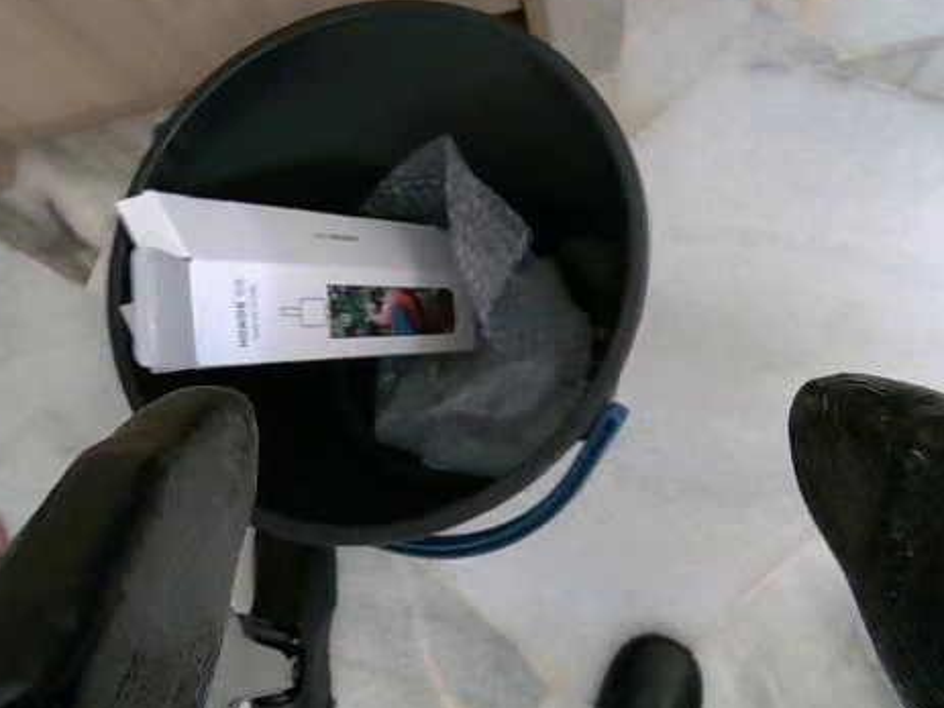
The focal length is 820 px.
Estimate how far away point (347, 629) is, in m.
0.66
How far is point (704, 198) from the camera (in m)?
0.65
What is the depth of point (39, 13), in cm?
58.1
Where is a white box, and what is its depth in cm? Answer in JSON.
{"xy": [235, 284], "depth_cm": 46.1}
